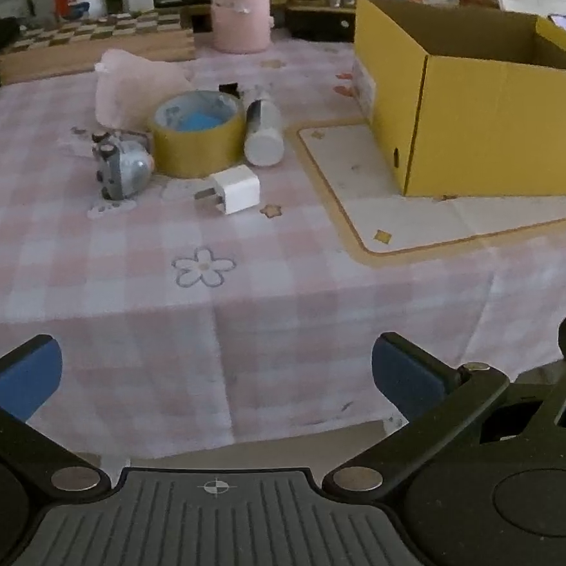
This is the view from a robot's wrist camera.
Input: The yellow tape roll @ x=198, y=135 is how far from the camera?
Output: About 376 mm
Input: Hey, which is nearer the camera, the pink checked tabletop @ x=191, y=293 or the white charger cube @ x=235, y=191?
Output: The pink checked tabletop
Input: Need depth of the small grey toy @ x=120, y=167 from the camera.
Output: About 356 mm
